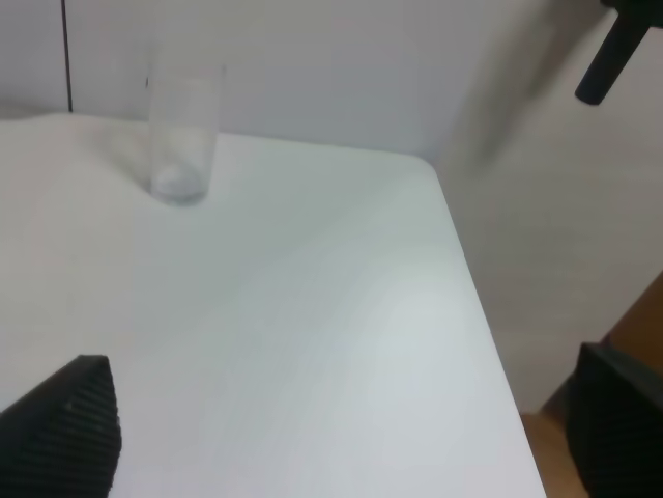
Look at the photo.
Which one is more in the foreground, point 286,54 or point 55,260? Tell me briefly.
Point 55,260 is the nearer one.
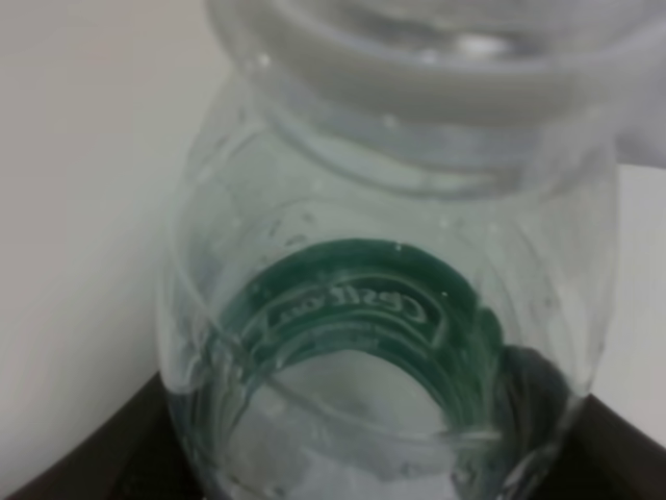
Which one is more in the foreground, point 27,398 or point 85,221? Tell me briefly.
Point 27,398 is the nearer one.
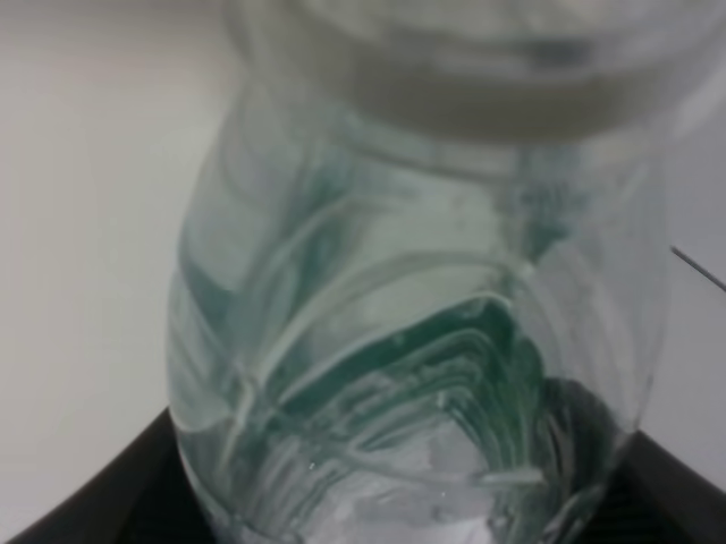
Which one is more in the foreground, point 146,22 or point 98,343? Tell me briefly.
Point 146,22 is the nearer one.
